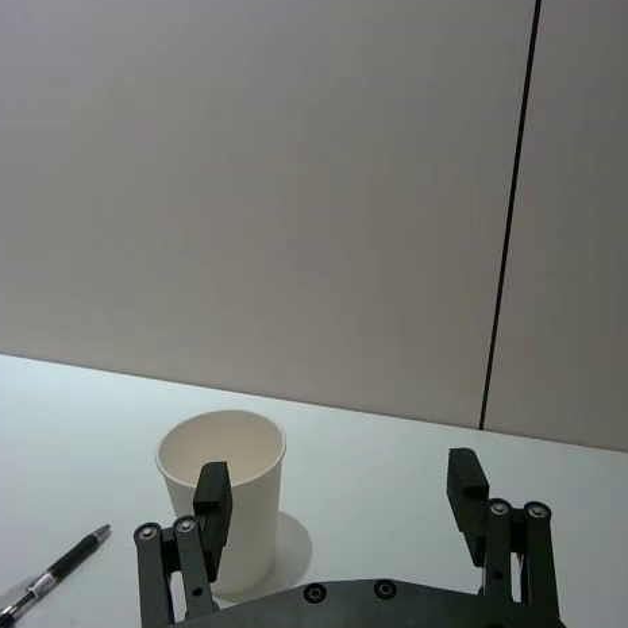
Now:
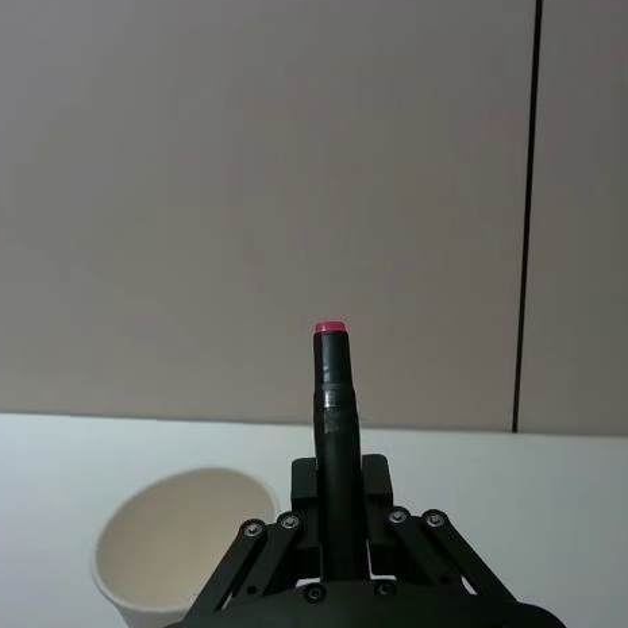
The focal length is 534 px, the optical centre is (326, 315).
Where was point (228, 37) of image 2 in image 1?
[294, 92]
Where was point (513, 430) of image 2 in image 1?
[480, 427]
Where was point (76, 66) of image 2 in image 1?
[174, 98]
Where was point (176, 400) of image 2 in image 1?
[210, 368]
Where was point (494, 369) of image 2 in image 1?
[470, 374]
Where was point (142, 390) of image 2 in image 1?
[184, 357]
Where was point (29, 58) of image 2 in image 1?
[139, 87]
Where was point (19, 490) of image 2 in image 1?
[81, 421]
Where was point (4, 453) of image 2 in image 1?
[69, 391]
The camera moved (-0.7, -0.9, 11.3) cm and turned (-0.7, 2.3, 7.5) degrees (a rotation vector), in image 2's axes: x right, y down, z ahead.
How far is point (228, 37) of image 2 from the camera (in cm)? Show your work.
Same point in image 1: (294, 92)
Lens distortion: small
Corrected for the turn = (294, 92) rotated by (0.7, -2.3, -7.5) degrees = (243, 91)
Disparity in y = 91 − 37 = 54 px
Pixels from centre = 91 − 315 = -224 px
Depth = (focal length × move down − pixels from centre × move ahead) ÷ disparity = (534 × (-0.9) − (-224) × 11.3) ÷ 54 = (-480.6 − (-2531.2)) ÷ 54 = 2050.6 ÷ 54 = 38.0 cm
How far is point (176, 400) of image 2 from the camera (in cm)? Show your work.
Same point in image 1: (210, 368)
Lens distortion: small
Corrected for the turn = (210, 368) rotated by (0.7, -2.3, -7.5) degrees = (195, 378)
Disparity in y = 378 − 400 = -22 px
Pixels from centre = 378 − 315 = 63 px
Depth = (focal length × move down − pixels from centre × move ahead) ÷ disparity = (534 × (-0.9) − 63 × 11.3) ÷ (-22) = (-480.6 − 711.9) ÷ (-22) = -1192.5 ÷ (-22) = 54.2 cm
